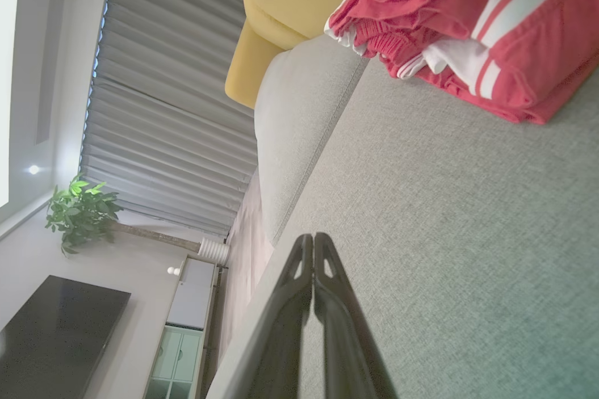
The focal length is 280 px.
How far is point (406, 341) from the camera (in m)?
0.160
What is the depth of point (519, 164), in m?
0.133
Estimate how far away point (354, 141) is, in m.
0.302
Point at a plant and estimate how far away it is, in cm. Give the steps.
Position in the image: (84, 208)
Opposite edges: (71, 253), (91, 188)
Span in the image = √((91 - 71)² + (253 - 188)²) = 68 px
Real span ≈ 72.2 cm
Distance = focal length × real span / span in the image = 280 × 72.2 / 68 = 297.3 cm
